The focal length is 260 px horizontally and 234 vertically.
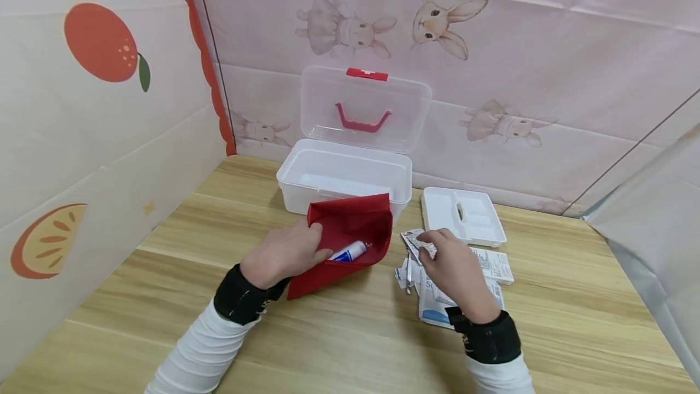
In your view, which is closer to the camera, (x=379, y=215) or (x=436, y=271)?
(x=436, y=271)

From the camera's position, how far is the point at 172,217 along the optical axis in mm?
563

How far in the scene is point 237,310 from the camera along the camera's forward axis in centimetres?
29.0

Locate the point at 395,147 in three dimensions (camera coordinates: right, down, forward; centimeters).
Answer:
(10.0, -13.6, 64.8)

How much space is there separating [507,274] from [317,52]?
2.063ft

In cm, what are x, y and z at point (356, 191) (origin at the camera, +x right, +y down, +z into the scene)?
(0.6, -1.7, 68.6)

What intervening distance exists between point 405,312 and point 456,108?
475 mm

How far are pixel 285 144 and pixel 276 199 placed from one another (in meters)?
0.183

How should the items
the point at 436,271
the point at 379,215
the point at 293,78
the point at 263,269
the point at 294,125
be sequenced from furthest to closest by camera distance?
the point at 294,125 → the point at 293,78 → the point at 379,215 → the point at 436,271 → the point at 263,269

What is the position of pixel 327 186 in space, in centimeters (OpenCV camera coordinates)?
(-7.0, -3.1, 67.5)

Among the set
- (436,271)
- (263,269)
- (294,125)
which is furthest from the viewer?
(294,125)

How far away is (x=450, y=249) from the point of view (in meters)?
0.362

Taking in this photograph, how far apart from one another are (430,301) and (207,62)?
27.20 inches

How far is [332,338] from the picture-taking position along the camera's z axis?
0.409m

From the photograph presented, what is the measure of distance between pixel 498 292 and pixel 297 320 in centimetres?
37.4

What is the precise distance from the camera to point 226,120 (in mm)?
669

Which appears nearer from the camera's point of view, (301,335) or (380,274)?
(301,335)

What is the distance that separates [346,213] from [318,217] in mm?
51

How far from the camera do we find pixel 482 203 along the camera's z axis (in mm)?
642

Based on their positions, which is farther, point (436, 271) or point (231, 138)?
point (231, 138)

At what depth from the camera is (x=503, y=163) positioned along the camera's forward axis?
64.2 centimetres

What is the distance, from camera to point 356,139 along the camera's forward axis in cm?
64.3

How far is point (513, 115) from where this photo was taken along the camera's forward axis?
0.565m
